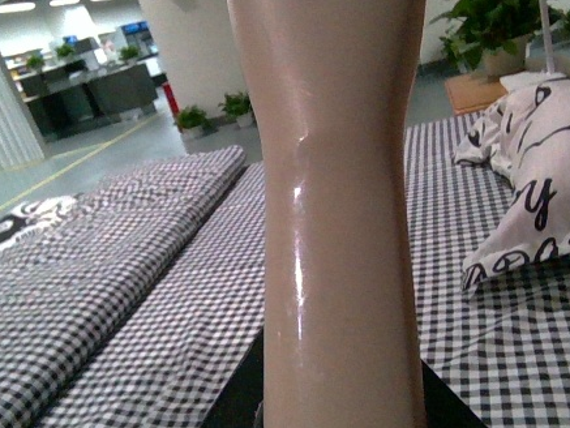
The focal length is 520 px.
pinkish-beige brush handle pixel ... x=341, y=171
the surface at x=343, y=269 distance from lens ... 0.073 meters
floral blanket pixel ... not in the image
